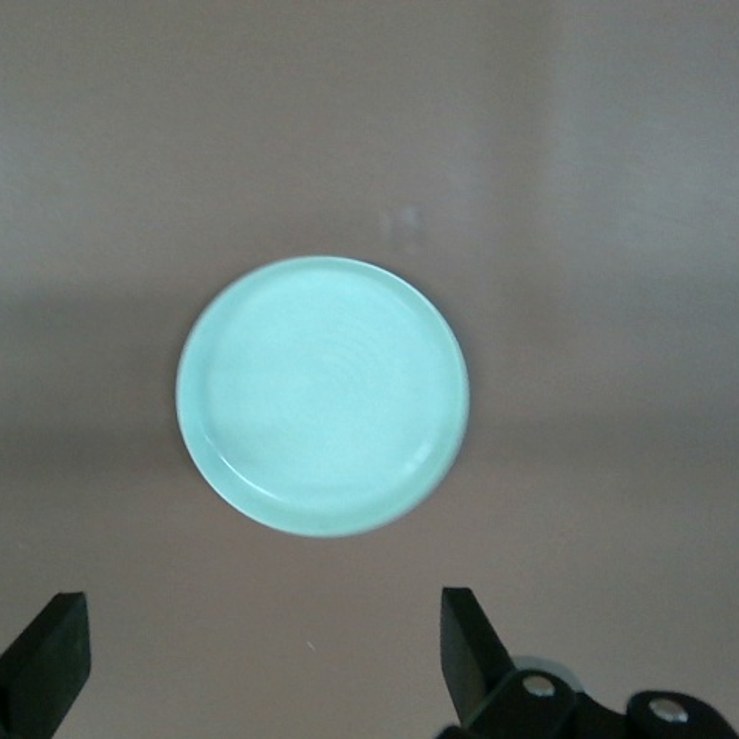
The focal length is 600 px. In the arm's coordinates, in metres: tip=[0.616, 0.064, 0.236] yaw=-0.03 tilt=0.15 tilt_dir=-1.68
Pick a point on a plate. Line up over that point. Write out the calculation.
Plate: pixel (322, 376)
Where the gripper would land: (293, 386)
Gap right in the picture ≈ 0.019 m
Gap up in the picture ≈ 0.007 m
Picture right, in the arm's axes = (cos(yaw), sin(yaw)) = (cos(-0.03), sin(-0.03)) = (1.000, -0.030)
Picture up, in the arm's axes = (-sin(yaw), cos(yaw)) = (0.030, 1.000)
Move = gap right * picture right + gap up * picture up = 0.019 * (1.000, -0.030) + 0.007 * (0.030, 1.000) = (0.019, 0.006) m
Target = tip + move = (0.616, 0.064) + (0.019, 0.006) = (0.635, 0.070) m
Length of the move = sqrt(0.019^2 + 0.006^2) = 0.01992 m
Lined up before moving (within 0.02 m)? 0.01992 < 0.02, so yes
